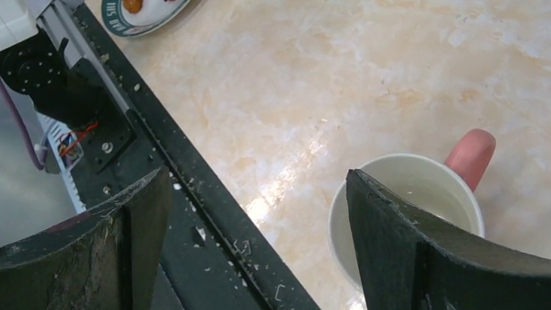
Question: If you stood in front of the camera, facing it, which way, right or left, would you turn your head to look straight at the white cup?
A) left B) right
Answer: A

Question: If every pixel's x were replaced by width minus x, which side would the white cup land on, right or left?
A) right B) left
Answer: B

